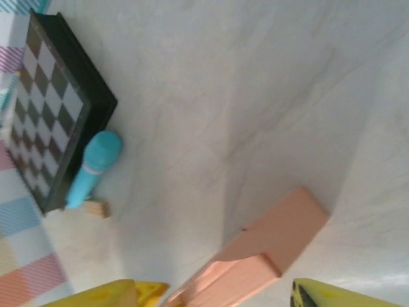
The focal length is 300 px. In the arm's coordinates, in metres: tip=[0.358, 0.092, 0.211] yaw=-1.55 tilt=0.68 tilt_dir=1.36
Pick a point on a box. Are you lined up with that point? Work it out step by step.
Box: at (276, 245)
Going straight down, the gripper lands at: (362, 163)
Gap right in the picture ≈ -0.032 m
Gap up in the picture ≈ -0.047 m
Picture right, in the arm's axes = (cos(yaw), sin(yaw)) = (cos(-1.55), sin(-1.55)) = (0.021, -1.000)
Picture up, in the arm's axes = (-sin(yaw), cos(yaw)) = (1.000, 0.021)
Move = gap right * picture right + gap up * picture up = -0.032 * (0.021, -1.000) + (-0.047) * (1.000, 0.021) = (-0.048, 0.031) m
New position = tip + move = (0.358, 0.092) + (-0.048, 0.031) = (0.310, 0.123) m
Distance to move = sqrt((-0.048)^2 + 0.031^2) = 0.057 m
Lined up (within 0.02 m)? 0.057 >= 0.02, so no
